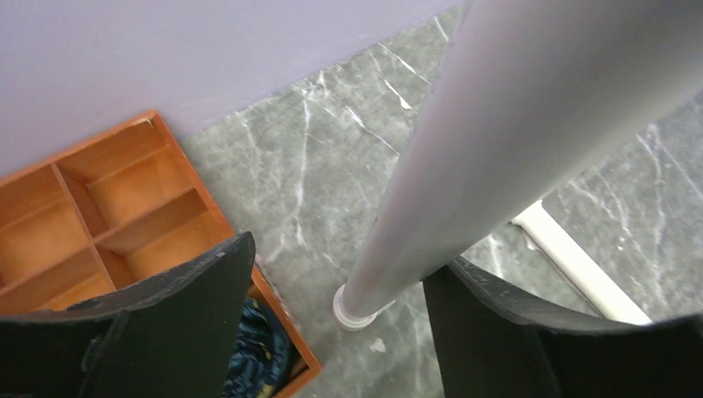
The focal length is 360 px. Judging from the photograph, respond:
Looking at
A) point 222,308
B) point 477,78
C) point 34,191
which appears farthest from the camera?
point 34,191

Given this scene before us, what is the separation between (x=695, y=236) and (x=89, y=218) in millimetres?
566

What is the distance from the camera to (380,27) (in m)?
0.417

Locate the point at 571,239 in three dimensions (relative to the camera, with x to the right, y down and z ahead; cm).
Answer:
(19.8, 3.4, 31.8)

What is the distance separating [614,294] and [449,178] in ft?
1.027

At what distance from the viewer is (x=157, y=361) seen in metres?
0.077

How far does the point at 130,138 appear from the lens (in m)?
0.314

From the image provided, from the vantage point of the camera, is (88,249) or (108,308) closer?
(108,308)

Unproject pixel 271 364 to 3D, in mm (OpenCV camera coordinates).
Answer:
(-48, 99, 216)

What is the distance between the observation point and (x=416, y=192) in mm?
92

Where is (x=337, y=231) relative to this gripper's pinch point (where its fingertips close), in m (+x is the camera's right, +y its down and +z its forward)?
(-0.006, 0.011, 0.183)

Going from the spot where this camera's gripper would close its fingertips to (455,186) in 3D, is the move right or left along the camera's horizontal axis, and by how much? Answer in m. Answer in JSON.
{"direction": "right", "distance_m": 0.029}

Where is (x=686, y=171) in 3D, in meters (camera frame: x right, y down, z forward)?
(0.374, -0.033, 0.394)

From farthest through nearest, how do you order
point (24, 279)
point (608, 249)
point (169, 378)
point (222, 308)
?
point (608, 249) → point (24, 279) → point (222, 308) → point (169, 378)

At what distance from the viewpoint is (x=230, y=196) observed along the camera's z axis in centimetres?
33.8

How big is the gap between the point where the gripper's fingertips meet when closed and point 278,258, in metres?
0.181

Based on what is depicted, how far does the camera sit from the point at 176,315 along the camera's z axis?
0.277ft

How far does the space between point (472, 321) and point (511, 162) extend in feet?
0.140

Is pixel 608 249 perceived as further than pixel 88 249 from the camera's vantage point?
Yes

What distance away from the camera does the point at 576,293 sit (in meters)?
0.324

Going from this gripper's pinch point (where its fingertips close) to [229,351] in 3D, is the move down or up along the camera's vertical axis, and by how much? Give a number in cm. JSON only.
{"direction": "down", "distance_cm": 3.4}

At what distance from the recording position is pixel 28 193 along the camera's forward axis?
29.2 cm

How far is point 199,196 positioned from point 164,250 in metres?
0.060

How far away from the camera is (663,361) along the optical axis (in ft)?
0.126

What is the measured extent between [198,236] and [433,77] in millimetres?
310

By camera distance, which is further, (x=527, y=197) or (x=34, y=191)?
(x=34, y=191)

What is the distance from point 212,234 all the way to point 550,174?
0.299 metres
